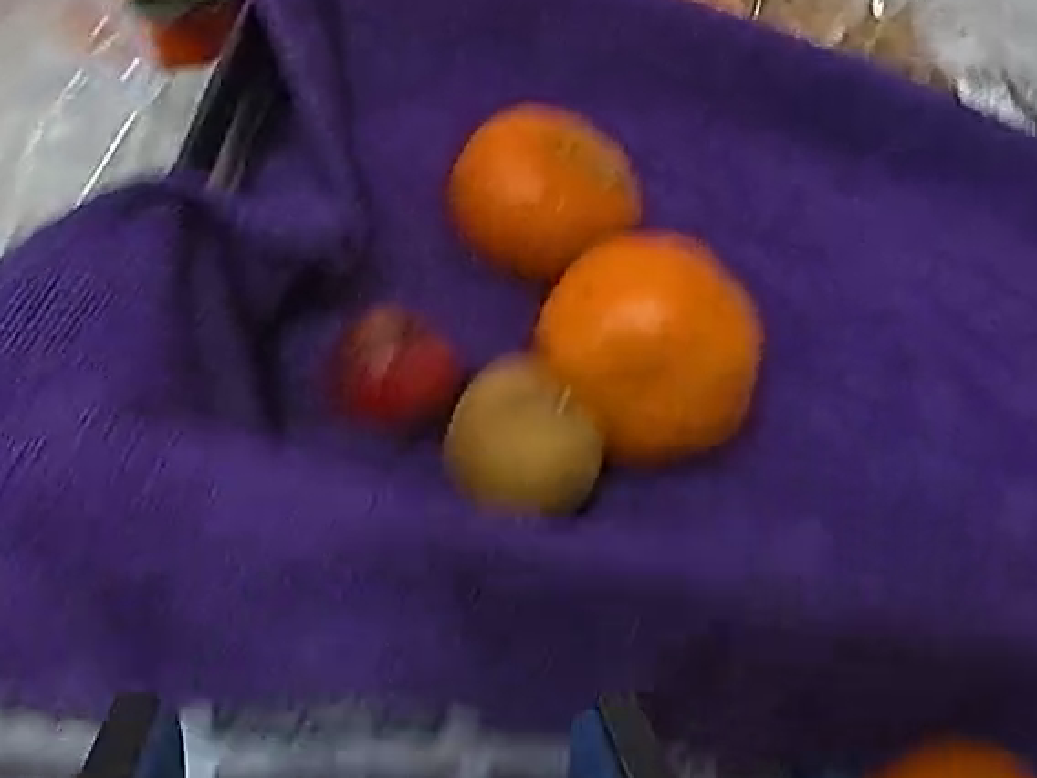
**Two claims: the small red fruit near (398,371) is to the left of the orange near (643,331), or the small red fruit near (398,371) is to the right of the orange near (643,331), from the camera's view. Which direction appears in the false claim: left or right?**
right

**If the small red fruit near (398,371) were stacked directly on top of the orange near (643,331), which way would the small red fruit near (398,371) have to shift sideways in the image: left or right?**
right

**To look directly at the purple towel near (125,486), should a person facing the camera head-on turn left or right?**
right

